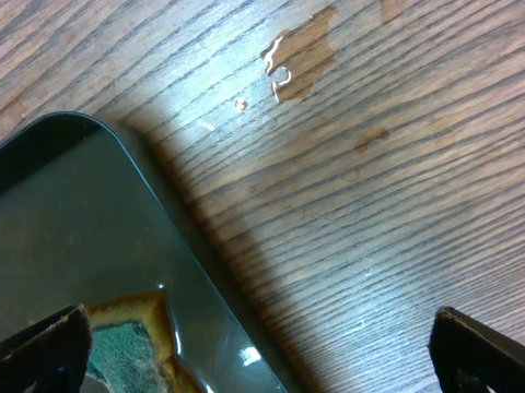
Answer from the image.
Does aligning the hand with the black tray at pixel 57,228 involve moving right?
no
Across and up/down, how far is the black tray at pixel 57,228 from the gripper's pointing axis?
left 111mm / down 26mm
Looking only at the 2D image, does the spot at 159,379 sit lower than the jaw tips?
yes
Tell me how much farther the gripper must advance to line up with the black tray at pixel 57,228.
96mm
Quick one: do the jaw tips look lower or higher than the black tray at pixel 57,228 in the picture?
lower
